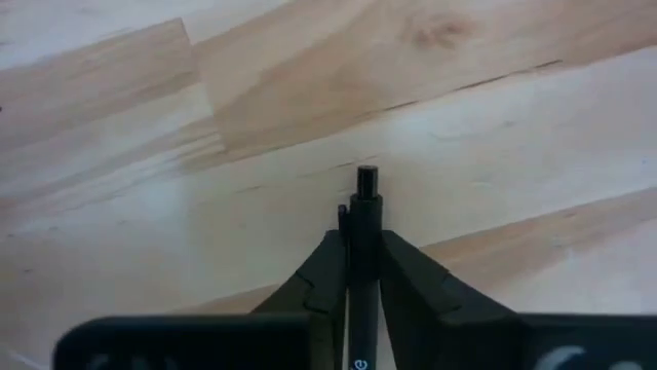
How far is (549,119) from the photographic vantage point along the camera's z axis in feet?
0.32

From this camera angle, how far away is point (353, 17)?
9.1 centimetres

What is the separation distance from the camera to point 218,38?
93mm

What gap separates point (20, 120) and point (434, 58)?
0.12 m

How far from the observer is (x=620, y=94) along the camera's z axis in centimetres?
9.6

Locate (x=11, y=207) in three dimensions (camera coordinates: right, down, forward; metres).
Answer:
(-0.102, 0.006, 0.105)

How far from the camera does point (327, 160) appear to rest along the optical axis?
10.1 cm

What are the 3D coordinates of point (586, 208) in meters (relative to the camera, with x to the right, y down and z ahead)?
(0.081, 0.006, 0.105)

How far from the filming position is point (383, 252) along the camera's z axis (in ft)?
0.30

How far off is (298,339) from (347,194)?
71 mm

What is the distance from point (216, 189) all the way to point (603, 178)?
0.396ft

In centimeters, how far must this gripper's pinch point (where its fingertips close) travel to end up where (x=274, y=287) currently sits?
3.3

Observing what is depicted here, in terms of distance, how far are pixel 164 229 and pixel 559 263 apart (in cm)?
13.1

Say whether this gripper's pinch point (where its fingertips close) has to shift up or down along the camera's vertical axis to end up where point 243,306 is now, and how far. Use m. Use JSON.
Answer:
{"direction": "down", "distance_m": 0.022}

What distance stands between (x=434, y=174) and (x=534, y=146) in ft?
0.10

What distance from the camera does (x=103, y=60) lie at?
0.309 feet

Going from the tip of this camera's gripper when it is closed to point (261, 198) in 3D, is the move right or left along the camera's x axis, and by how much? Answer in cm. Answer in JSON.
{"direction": "left", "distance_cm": 3.2}

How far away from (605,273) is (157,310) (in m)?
0.15

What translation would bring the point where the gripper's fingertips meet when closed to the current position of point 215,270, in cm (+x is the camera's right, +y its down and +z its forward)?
(-4.9, 0.9, 0.1)

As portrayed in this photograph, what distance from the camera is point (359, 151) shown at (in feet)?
0.33

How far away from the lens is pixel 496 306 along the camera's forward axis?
0.06 metres

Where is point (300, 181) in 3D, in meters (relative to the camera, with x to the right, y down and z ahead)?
(-0.010, -0.002, 0.103)
